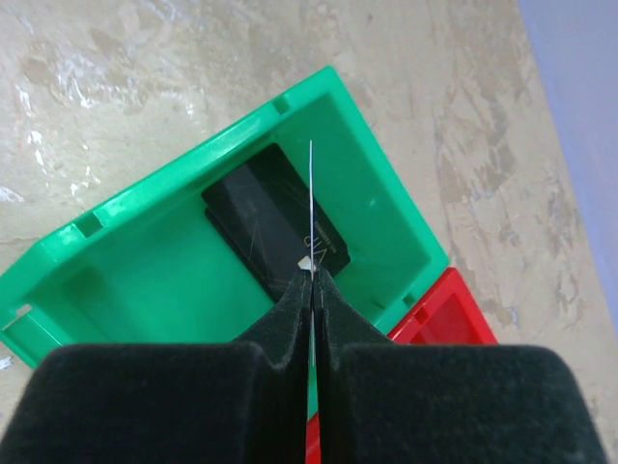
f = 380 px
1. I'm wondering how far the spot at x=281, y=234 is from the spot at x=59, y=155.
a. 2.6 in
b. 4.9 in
b
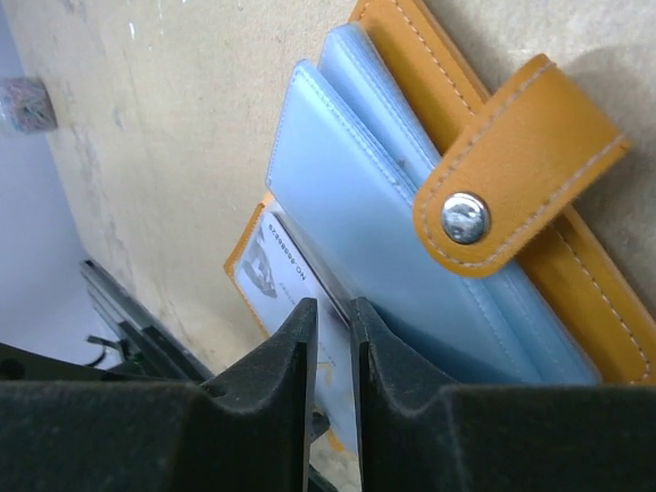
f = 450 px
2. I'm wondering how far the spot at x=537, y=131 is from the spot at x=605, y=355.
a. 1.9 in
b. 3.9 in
a
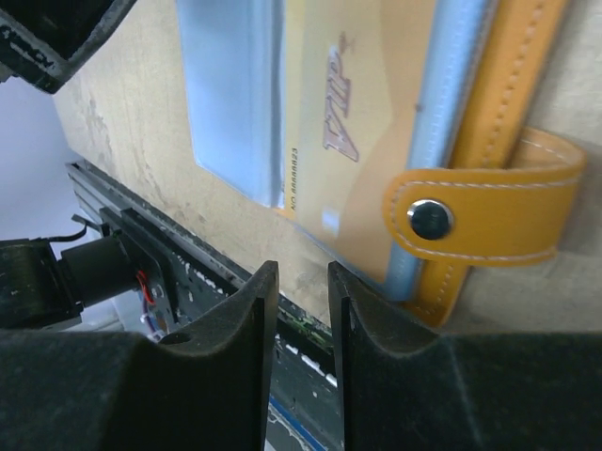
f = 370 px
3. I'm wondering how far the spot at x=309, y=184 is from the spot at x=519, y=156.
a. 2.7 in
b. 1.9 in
a
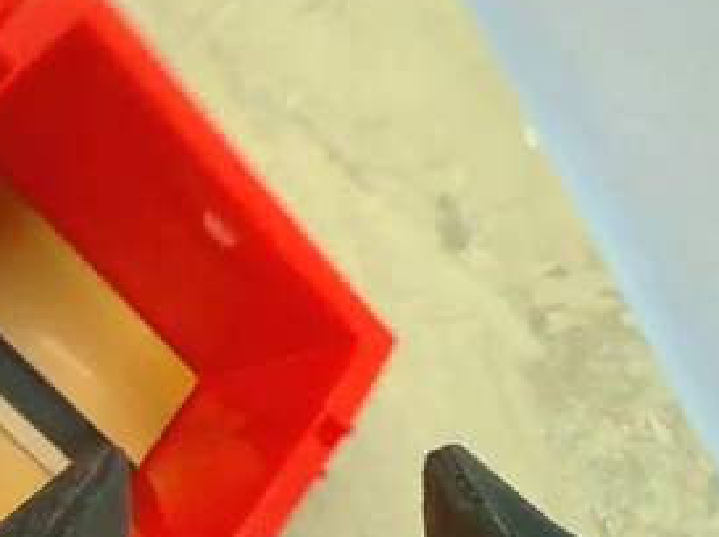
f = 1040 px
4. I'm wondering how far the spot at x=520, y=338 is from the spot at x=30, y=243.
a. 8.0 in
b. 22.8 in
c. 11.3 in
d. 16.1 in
a
